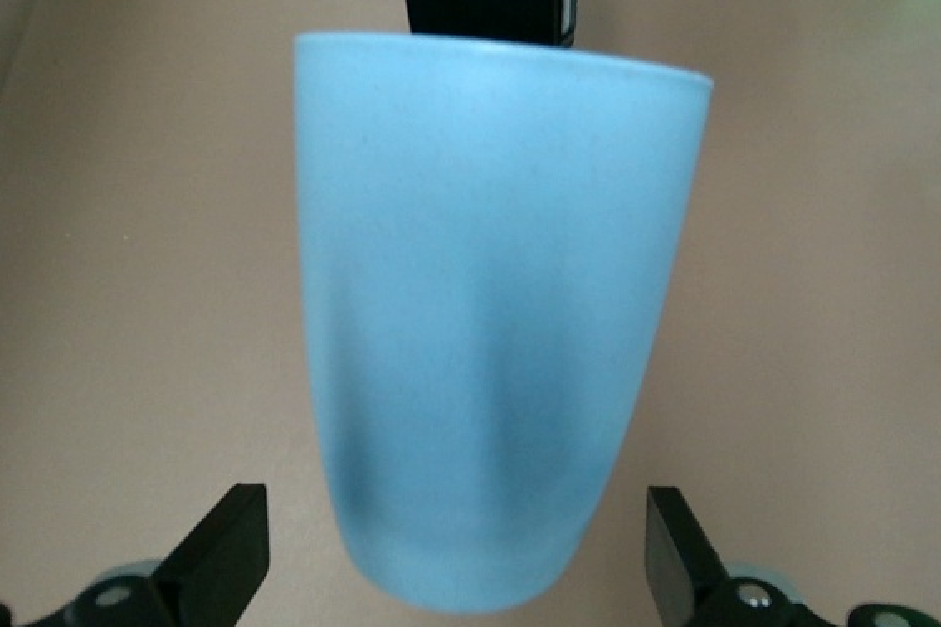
What's the grasp width for the light-blue cup in metres? A rough figure will do. Tell me briefly.
Probably around 0.09 meters.

